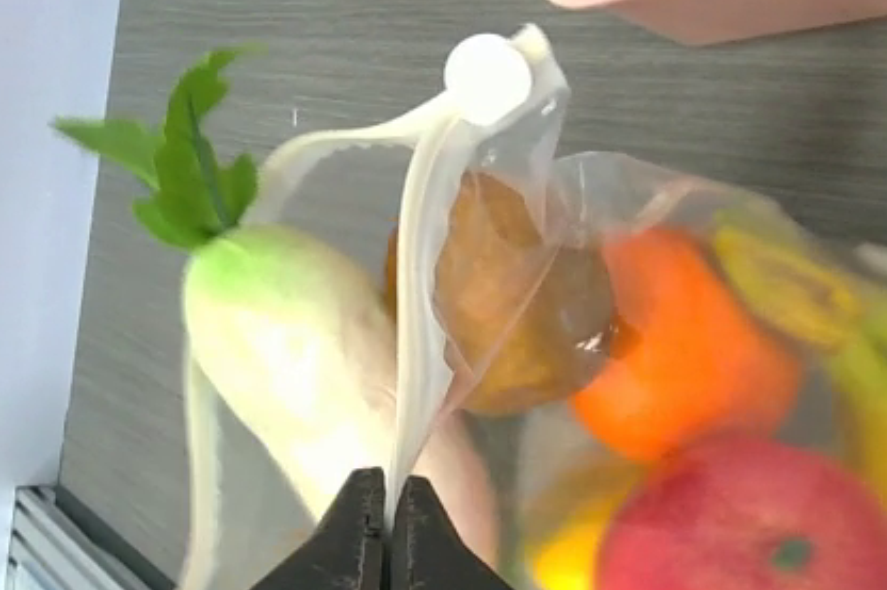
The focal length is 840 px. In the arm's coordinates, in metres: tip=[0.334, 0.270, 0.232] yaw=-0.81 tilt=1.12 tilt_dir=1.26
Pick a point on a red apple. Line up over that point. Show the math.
Red apple: pixel (758, 552)
Spot straight below the gripper: (652, 471)
Offset right in the picture ≈ 0.027 m
Offset up in the picture ≈ -0.018 m
Picture right, in the arm's axes = (cos(yaw), sin(yaw)) = (cos(-0.81), sin(-0.81)) = (0.689, -0.724)
Picture up, in the arm's axes = (-sin(yaw), cos(yaw)) = (0.724, 0.689)
Move = offset right × picture right + offset up × picture up = 0.027 × (0.689, -0.724) + (-0.018) × (0.724, 0.689) = (0.006, -0.032) m
New position = tip + move = (0.334, 0.270) + (0.006, -0.032) = (0.340, 0.238) m
Distance to move = √(0.006² + (-0.032)²) = 0.033 m
Lined up already (within 0.02 m)? 0.033 ≥ 0.02, so no
